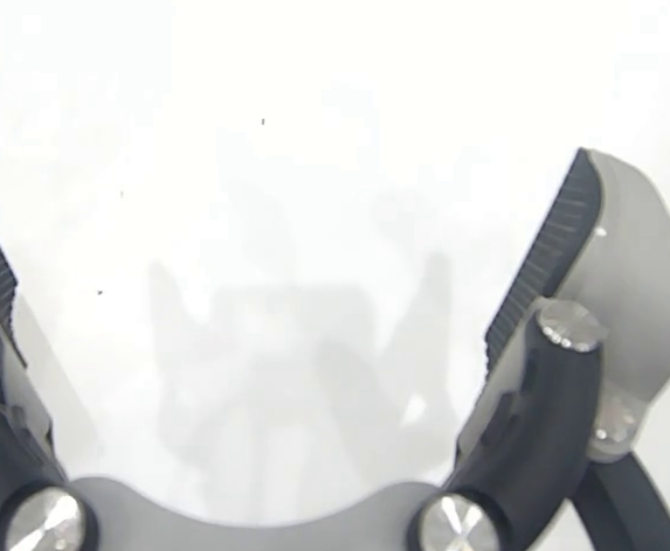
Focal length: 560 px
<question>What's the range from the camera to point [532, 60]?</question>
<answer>27.0cm.</answer>
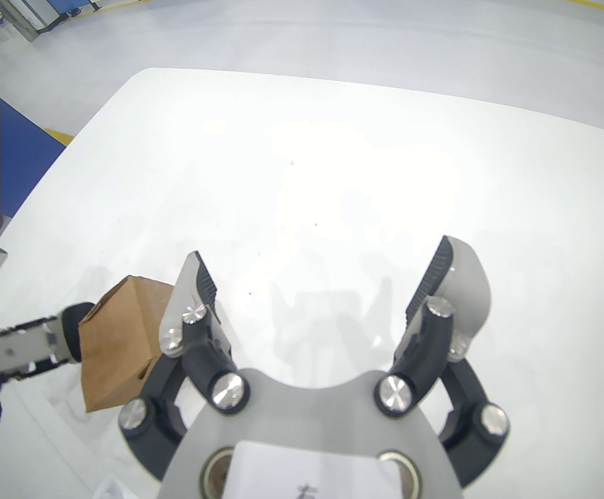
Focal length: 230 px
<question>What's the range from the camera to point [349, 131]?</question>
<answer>33.0cm.</answer>
